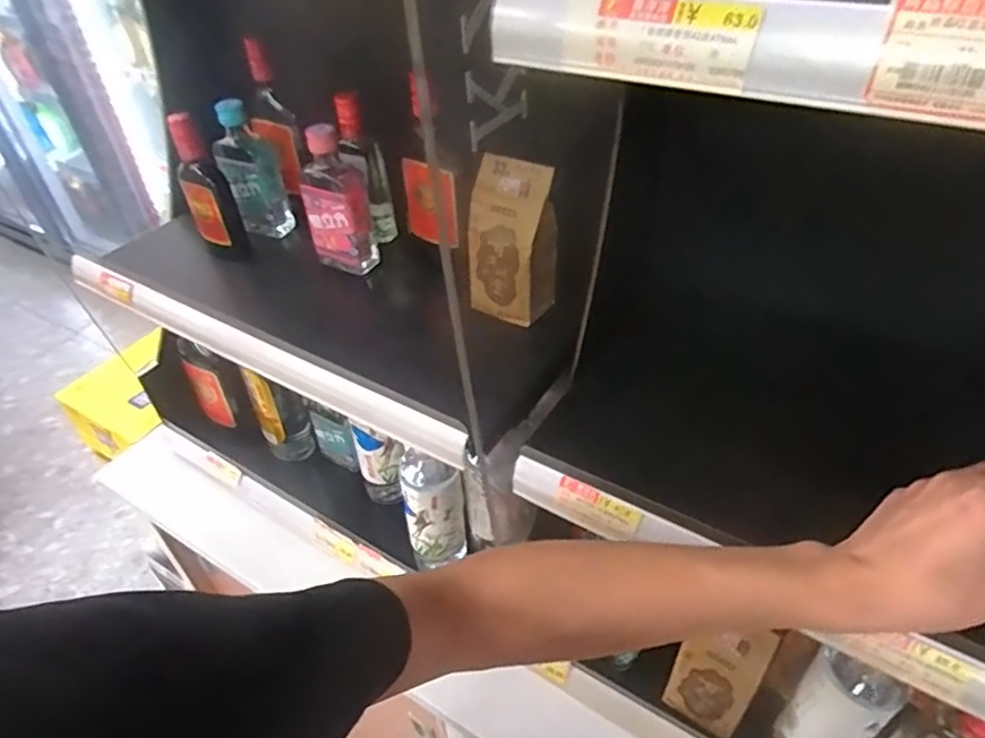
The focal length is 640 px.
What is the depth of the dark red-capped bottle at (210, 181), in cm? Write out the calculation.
Edges: (177, 112), (231, 259)
True size ≈ 17.0 cm
Size in pixels = √((231 - 177)² + (259 - 112)²) = 157 px
Depth = focal length · true size / size in pixels = 640 · 17.0 / 157 = 69.3 cm
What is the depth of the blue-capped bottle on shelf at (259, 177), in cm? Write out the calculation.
Edges: (220, 100), (282, 238)
True size ≈ 17.3 cm
Size in pixels = √((282 - 220)² + (238 - 100)²) = 151 px
Depth = focal length · true size / size in pixels = 640 · 17.3 / 151 = 73.3 cm
